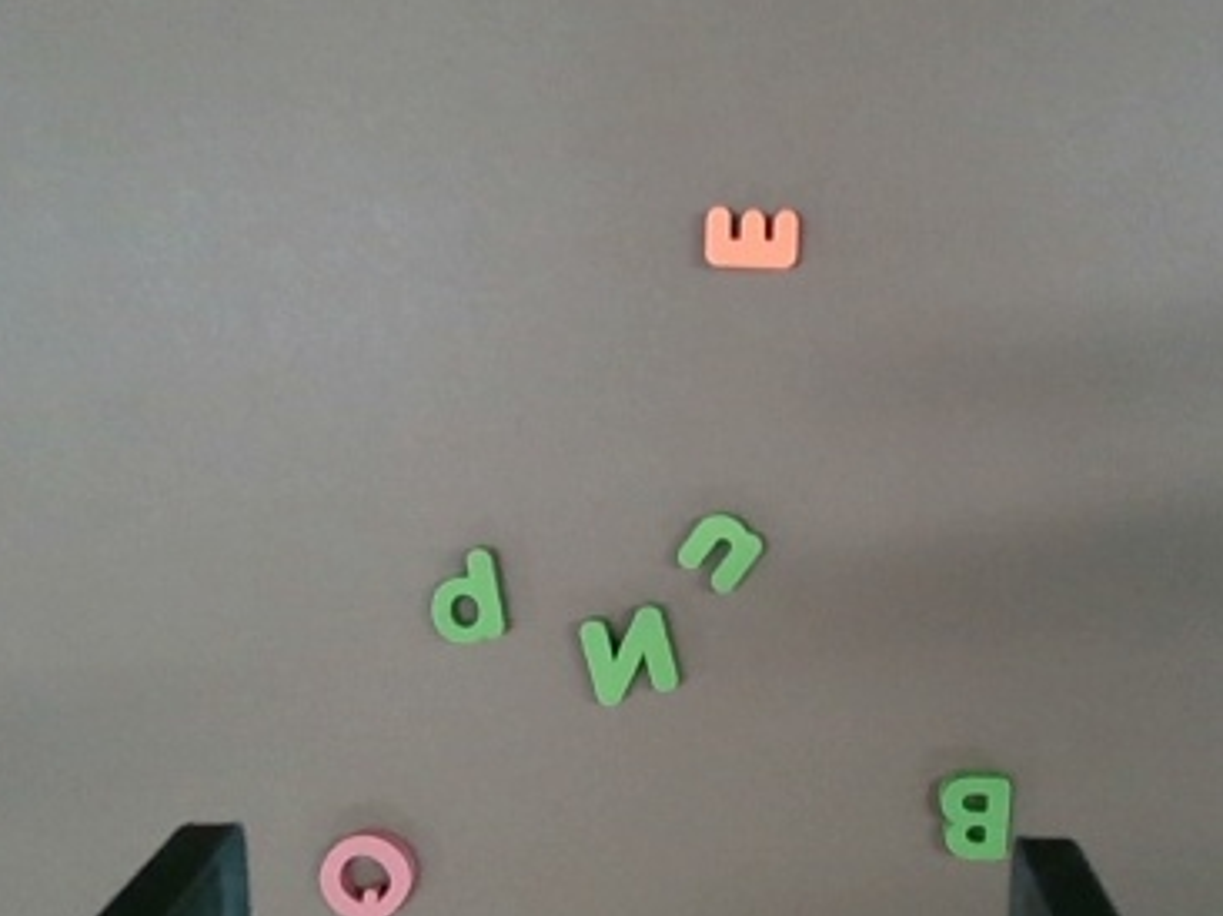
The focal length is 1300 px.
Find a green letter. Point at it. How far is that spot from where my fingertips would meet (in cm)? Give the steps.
Where the fingertips would meet: at (630, 898), depth: about 16.4 cm
Green letter: at (646, 646), depth: about 46.2 cm
Ahead = object depth - fingertip depth = 46.2 - 16.4 = 29.8 cm
Right of the fingertips: about -1.3 cm
Down from the fingertips: about 2.2 cm
Straight-line distance = sqrt(ahead^2 + right^2 + down^2) = sqrt(29.8^2 + (-1.3)^2 + 2.2^2) = 29.9 cm
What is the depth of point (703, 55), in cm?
45.2
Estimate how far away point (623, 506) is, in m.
0.464
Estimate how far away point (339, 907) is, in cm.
46.7
